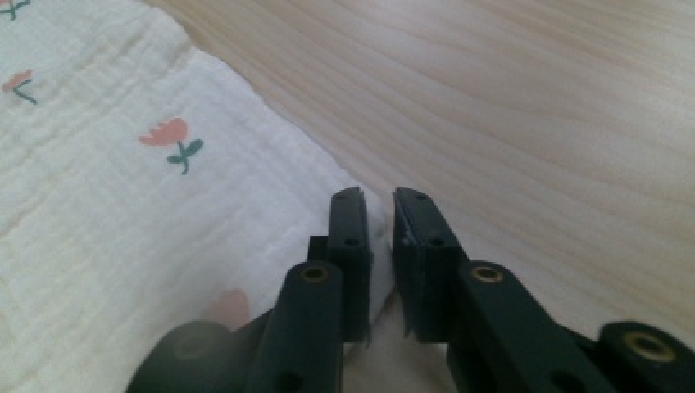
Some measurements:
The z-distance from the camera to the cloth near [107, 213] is 10.8 centimetres.
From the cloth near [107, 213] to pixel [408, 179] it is 9.6 centimetres.
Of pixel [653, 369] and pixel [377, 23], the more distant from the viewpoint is pixel [377, 23].
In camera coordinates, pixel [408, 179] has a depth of 12.1 centimetres.
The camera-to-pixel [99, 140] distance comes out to 14.1 centimetres.
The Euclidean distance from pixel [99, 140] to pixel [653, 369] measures 17.6 centimetres.
